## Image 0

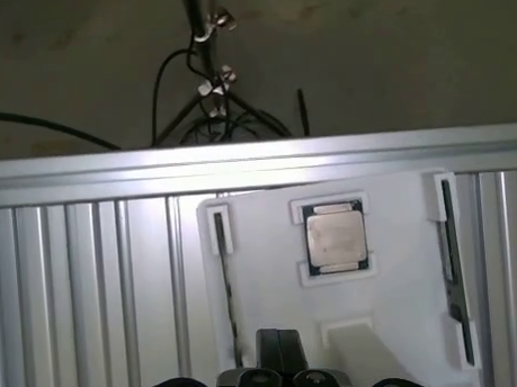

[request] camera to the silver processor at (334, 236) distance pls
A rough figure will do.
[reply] Somewhere near 328 mm.
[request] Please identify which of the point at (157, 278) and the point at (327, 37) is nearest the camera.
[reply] I'd say the point at (157, 278).
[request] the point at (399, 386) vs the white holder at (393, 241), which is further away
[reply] That would be the white holder at (393, 241).
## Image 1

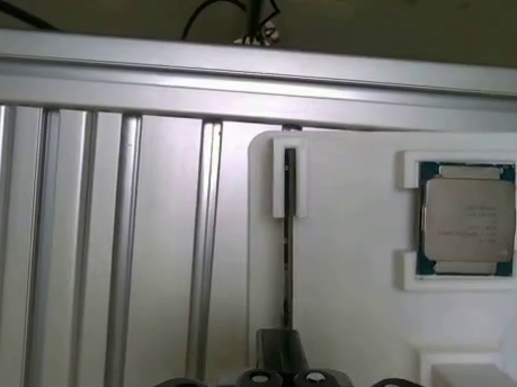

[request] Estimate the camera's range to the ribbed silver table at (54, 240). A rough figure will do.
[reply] Depth: 213 mm.
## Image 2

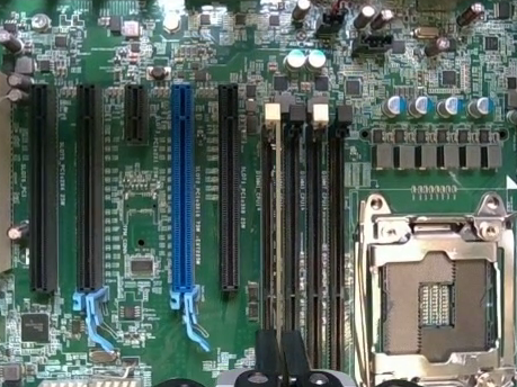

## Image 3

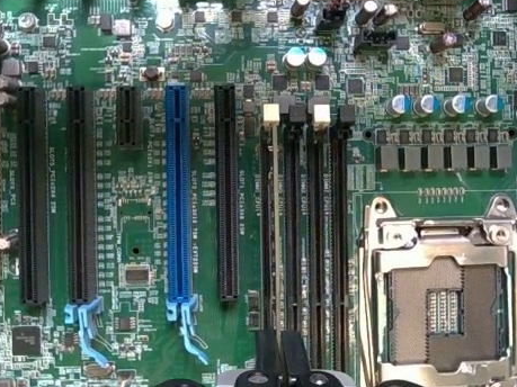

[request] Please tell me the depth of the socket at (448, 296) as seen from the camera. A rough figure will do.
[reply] It's about 200 mm away.
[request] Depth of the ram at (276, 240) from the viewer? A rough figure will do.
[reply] The camera is 188 mm from the ram at (276, 240).
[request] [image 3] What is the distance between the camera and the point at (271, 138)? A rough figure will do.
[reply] The depth is 190 mm.
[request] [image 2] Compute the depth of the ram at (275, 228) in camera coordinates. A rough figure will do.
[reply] I'd estimate 202 mm.
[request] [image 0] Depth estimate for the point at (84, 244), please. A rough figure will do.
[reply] The camera is 339 mm from the point at (84, 244).
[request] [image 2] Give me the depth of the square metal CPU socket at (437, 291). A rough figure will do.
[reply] The depth is 209 mm.
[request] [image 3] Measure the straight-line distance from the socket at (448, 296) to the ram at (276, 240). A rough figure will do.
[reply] Straight line: 82 mm.
